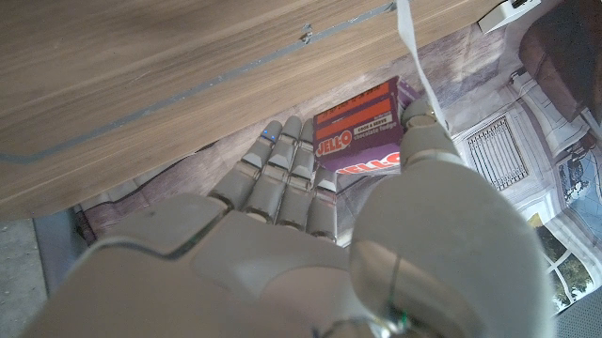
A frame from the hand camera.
Question: Report the depth value at the surface at (228, 128). Answer in meters.
Answer: 0.52 m, roughly.

Question: From this vantage point, how far off is the surface at (252, 45) in meters?
Answer: I'd say 0.28 m.

Question: Let me know whether the surface at (160, 40) is farther from the camera than 0.096 m.
Answer: yes

Question: How far away from the viewer does the surface at (136, 147) sit in meters?
Answer: 0.39 m or so.

